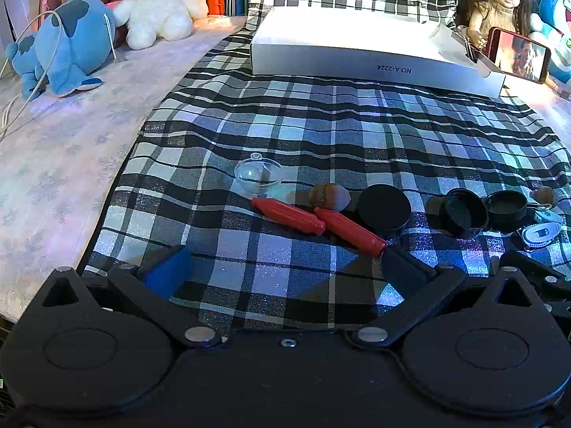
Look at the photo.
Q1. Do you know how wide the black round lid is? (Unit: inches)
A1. 1.3 in

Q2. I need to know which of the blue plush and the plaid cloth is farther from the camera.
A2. The blue plush

